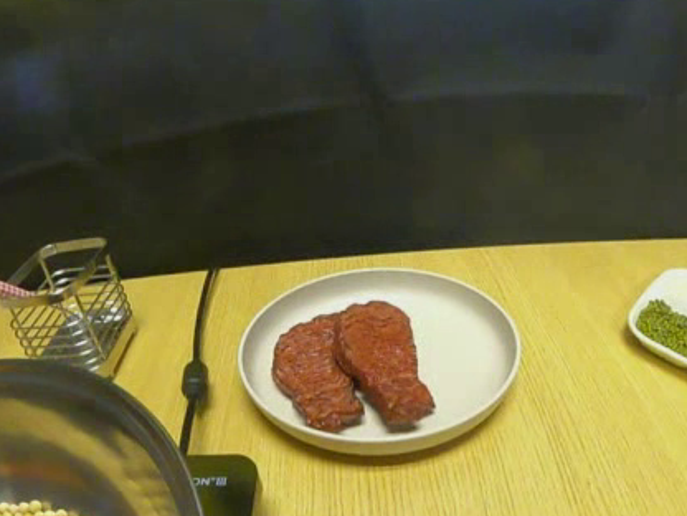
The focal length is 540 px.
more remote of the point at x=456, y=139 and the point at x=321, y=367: the point at x=456, y=139
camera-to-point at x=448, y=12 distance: 0.481 m
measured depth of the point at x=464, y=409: 0.334 m
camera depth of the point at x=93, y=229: 0.562 m
